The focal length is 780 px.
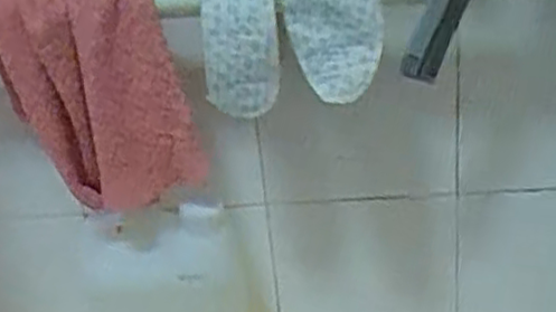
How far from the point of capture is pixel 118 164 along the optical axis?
0.75 meters

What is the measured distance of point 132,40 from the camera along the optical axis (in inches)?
27.32

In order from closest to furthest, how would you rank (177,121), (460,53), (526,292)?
(177,121)
(460,53)
(526,292)

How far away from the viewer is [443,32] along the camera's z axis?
1.929 feet

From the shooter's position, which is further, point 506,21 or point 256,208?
point 256,208

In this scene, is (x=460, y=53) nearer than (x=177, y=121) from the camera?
No

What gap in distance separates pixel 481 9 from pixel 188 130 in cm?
28.4

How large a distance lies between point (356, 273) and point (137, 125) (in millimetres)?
312

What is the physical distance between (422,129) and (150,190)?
10.63 inches

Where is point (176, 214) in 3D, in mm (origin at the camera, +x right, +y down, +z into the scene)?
(-101, 58, 779)

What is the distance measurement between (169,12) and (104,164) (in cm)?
16.5

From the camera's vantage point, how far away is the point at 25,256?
0.87m

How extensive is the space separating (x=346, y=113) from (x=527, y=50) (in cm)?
19.2

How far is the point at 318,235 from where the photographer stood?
0.87m

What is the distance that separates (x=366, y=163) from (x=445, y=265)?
0.518 ft

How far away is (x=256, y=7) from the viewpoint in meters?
0.67

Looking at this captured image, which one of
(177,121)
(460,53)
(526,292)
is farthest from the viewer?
(526,292)

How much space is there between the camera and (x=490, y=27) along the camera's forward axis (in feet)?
2.41

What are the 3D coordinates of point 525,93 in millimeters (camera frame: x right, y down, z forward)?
(267, -68, 849)

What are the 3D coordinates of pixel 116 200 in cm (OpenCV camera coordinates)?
(-16.0, 4.4, 77.6)

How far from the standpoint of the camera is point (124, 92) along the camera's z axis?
0.71 m

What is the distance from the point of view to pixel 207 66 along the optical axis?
68.5 centimetres

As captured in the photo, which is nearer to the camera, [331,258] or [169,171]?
[169,171]
